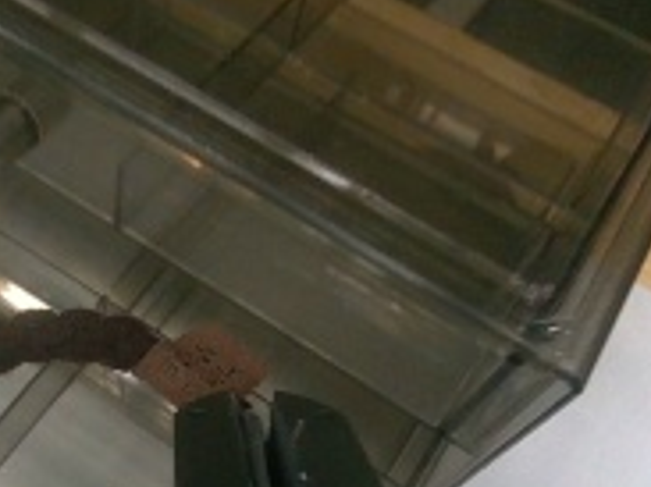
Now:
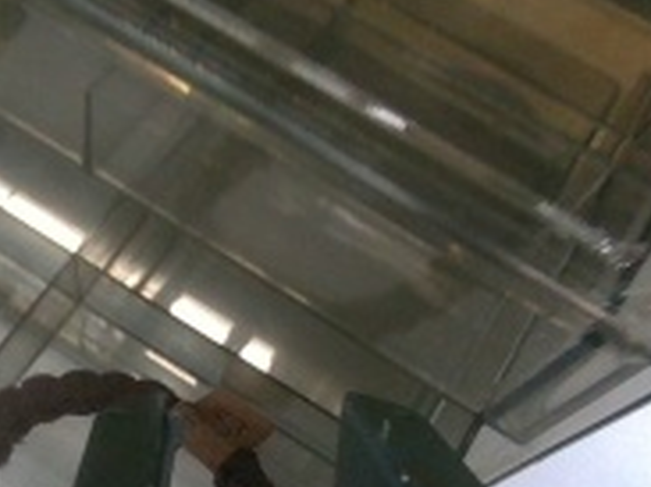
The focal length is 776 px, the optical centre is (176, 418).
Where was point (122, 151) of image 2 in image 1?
[145, 213]
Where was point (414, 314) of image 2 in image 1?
[380, 344]
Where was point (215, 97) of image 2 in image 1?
[222, 173]
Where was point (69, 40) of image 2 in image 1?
[107, 128]
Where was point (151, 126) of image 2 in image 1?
[169, 194]
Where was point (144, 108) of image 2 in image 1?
[164, 180]
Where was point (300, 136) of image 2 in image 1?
[285, 202]
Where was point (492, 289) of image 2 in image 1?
[436, 321]
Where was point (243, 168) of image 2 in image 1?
[242, 227]
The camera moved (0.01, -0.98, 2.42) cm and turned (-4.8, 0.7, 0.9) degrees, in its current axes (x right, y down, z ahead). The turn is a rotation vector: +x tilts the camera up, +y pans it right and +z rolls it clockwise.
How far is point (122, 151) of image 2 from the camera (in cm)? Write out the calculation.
Match in image 1: (145, 213)
Lens distortion: small
With the camera's turn undone = (145, 213) rotated by (4.8, -0.7, -0.9) degrees = (131, 142)
Parallax in x = 131 - 122 = 9 px, too small to triangulate
Estimated depth ≈ 11.5 cm
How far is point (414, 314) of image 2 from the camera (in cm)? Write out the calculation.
Match in image 1: (380, 344)
Lens distortion: small
With the camera's turn undone = (380, 344) rotated by (4.8, -0.7, -0.9) degrees = (371, 275)
Parallax in x = 371 - 414 = -43 px
Pixels from centre = 371 - 176 = 195 px
Depth = (focal length × move right - pixels from centre × move ahead) / parallax = (776 × 0.01 - 195 × 2.42) / (-43) = (7.76 - 471.9) / (-43) = -464.14 / (-43) = 10.8 cm
